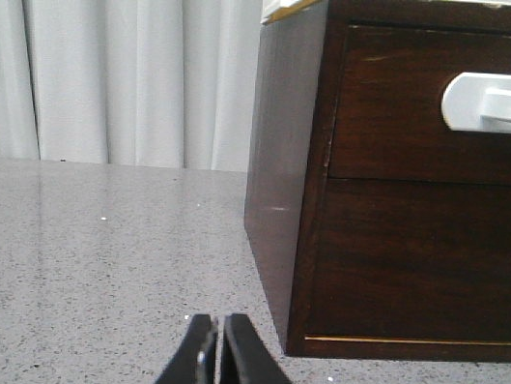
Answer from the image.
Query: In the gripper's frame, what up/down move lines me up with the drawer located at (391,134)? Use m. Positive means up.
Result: 0.020
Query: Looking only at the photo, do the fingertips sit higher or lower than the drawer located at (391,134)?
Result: lower
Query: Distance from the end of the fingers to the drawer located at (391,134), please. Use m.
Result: 0.187
